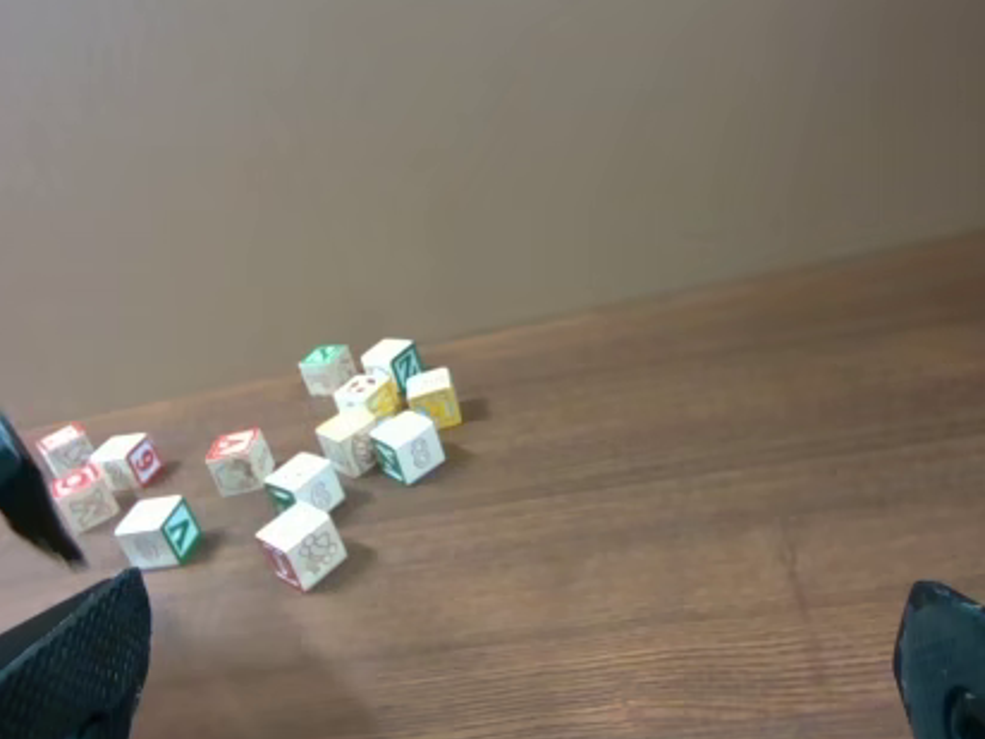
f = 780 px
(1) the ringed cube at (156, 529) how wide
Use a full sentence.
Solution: The width across the ringed cube at (156, 529) works out to 4.2 cm.
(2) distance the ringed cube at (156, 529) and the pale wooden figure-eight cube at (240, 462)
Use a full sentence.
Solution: In the real scene, the ringed cube at (156, 529) and the pale wooden figure-eight cube at (240, 462) are separated by 7.1 cm, point to point.
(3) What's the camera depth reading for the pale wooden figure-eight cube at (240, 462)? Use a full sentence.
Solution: The pale wooden figure-eight cube at (240, 462) has a depth from the camera of 49.6 cm.
